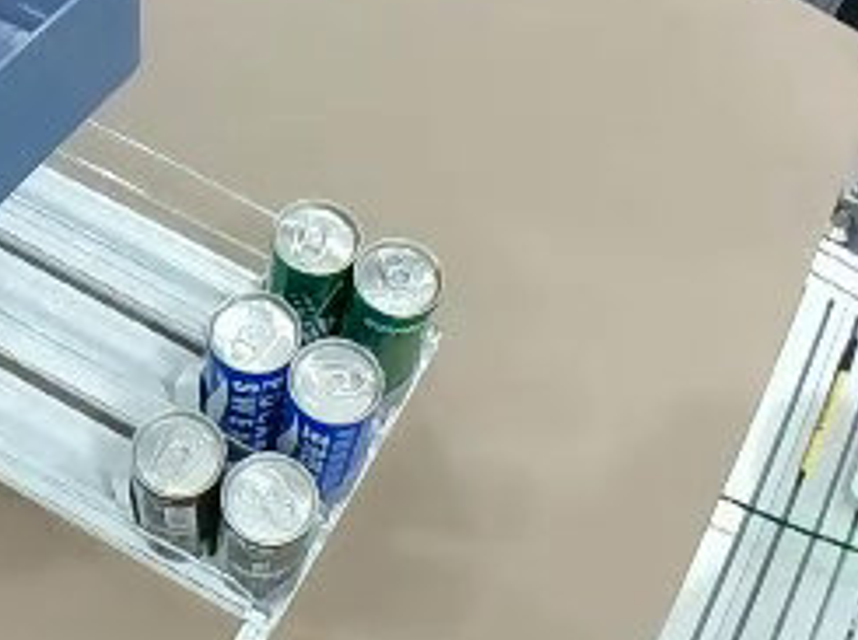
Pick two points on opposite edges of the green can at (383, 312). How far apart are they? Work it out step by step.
Physical size ≈ 4.7 cm
Edges: (348, 304), (430, 324)
Size in the image = √((430 − 348)² + (324 − 304)²) = 84 px
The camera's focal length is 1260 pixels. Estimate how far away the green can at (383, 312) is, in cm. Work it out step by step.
Depth = focal length × physical size ÷ size in the image = 1260 × 4.7 ÷ 84 = 70.5 cm
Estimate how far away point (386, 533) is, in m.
0.794
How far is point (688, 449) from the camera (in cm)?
83.3
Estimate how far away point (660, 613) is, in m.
0.786
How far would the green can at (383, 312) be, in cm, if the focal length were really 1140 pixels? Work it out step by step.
Depth = focal length × physical size ÷ size in the image = 1140 × 4.7 ÷ 84 = 63.8 cm
